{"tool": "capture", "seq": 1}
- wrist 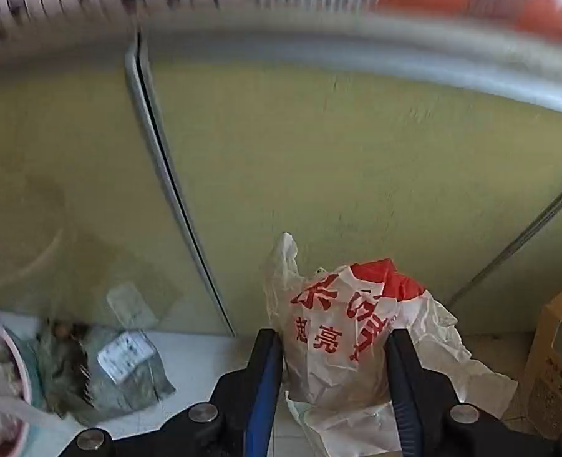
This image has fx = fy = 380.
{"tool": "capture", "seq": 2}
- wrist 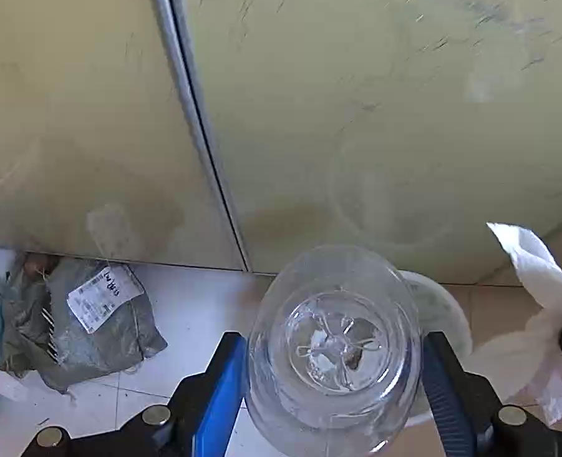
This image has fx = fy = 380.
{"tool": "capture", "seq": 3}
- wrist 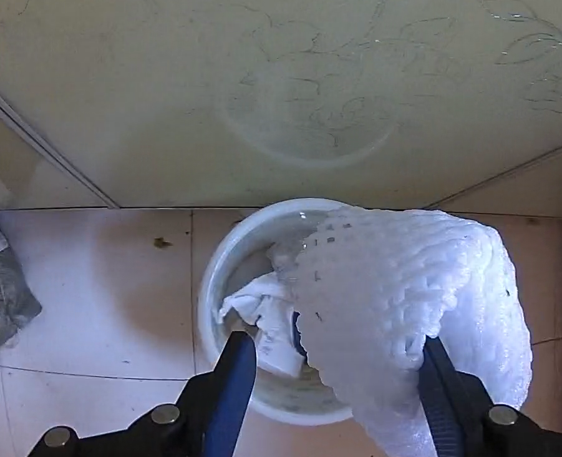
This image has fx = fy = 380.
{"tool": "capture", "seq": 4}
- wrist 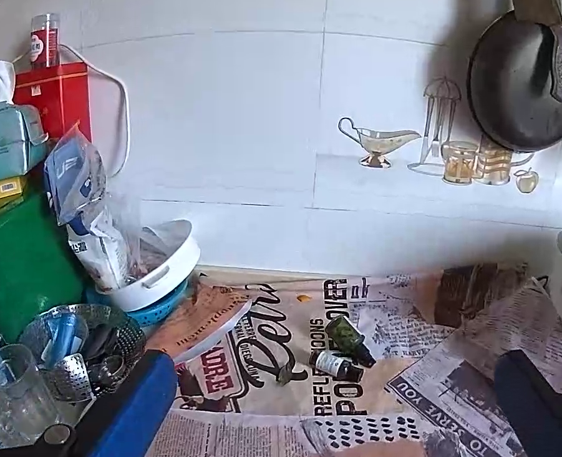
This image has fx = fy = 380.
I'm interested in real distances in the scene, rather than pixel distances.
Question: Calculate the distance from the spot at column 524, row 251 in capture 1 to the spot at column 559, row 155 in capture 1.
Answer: 182 mm

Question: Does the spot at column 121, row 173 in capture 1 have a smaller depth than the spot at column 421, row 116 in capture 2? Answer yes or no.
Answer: no

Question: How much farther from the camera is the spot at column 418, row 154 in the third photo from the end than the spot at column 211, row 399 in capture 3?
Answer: 200 mm

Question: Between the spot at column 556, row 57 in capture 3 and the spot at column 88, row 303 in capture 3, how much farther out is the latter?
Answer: 255 mm

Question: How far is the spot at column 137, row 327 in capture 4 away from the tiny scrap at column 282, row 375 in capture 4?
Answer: 220 mm

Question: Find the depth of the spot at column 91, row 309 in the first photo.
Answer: 622 mm

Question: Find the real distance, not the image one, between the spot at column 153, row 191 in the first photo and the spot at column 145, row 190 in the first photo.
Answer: 8 mm

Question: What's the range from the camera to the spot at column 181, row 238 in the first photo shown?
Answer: 406 mm

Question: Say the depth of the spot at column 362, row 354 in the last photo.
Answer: 527 mm

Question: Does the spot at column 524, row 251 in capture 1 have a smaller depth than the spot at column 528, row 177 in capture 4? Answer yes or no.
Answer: yes

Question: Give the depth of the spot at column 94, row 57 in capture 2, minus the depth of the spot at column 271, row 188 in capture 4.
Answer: -417 mm

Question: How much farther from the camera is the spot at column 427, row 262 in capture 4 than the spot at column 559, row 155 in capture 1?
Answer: 397 mm

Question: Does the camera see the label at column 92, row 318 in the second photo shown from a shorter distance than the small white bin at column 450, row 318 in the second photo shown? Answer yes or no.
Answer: no

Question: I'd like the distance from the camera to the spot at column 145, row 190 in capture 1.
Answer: 333 mm

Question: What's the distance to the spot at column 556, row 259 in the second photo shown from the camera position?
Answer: 460 mm

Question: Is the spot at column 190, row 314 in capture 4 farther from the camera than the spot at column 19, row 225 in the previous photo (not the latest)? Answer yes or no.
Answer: yes

